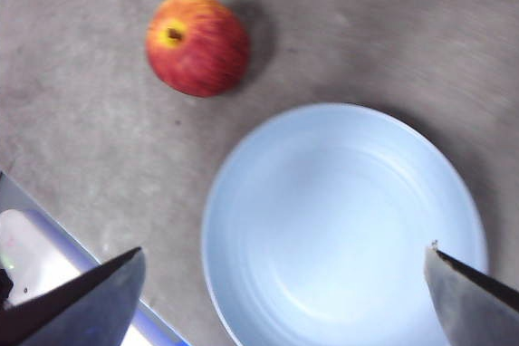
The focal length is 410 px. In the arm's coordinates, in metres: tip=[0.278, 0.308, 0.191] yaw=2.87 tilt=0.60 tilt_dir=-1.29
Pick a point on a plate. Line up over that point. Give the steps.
Plate: at (346, 247)
Where the gripper would land: (370, 246)
Gap right in the picture ≈ -0.018 m
Gap up in the picture ≈ -0.001 m
Picture right, in the arm's axes = (cos(yaw), sin(yaw)) = (cos(2.87), sin(2.87)) = (-0.963, 0.268)
Picture up, in the arm's axes = (-sin(yaw), cos(yaw)) = (-0.268, -0.963)
Move = gap right × picture right + gap up × picture up = -0.018 × (-0.963, 0.268) + (-0.001) × (-0.268, -0.963) = (0.018, -0.004) m
New position = tip + move = (0.278, 0.308) + (0.018, -0.004) = (0.296, 0.304) m
Distance to move = √(0.018² + (-0.004)²) = 0.018 m
Lined up already (within 0.02 m)? 0.018 < 0.02, so yes
